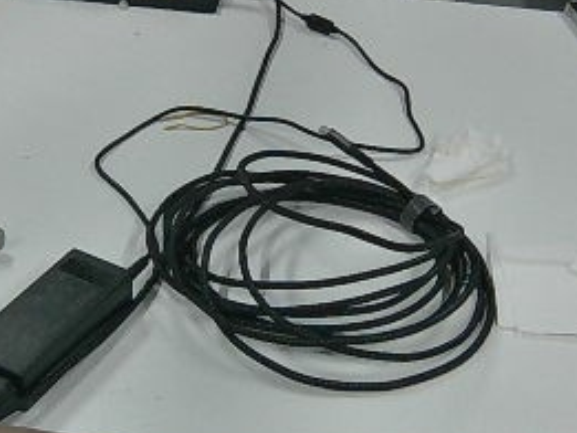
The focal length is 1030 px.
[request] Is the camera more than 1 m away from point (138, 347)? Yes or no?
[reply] No
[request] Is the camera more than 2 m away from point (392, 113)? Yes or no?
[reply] No
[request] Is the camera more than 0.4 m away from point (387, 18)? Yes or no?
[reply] Yes
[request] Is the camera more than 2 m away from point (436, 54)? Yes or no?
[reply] No
